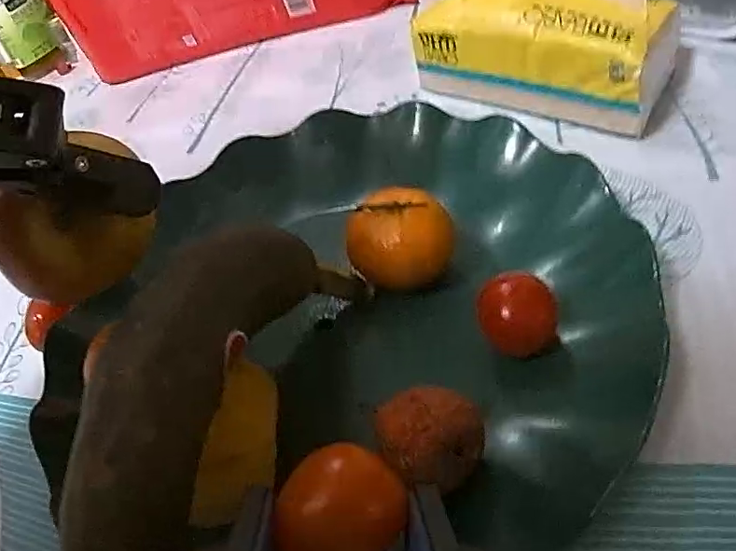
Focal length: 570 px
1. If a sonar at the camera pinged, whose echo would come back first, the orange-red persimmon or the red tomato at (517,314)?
the orange-red persimmon
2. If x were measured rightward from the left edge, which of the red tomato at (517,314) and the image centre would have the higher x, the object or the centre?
the object
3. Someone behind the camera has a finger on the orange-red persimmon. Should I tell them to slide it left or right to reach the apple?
left
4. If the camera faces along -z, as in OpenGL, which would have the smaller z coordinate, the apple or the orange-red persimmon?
the apple
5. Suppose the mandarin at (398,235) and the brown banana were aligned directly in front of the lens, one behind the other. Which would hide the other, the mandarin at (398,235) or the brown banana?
the brown banana
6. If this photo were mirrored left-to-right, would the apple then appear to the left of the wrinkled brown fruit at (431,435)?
no
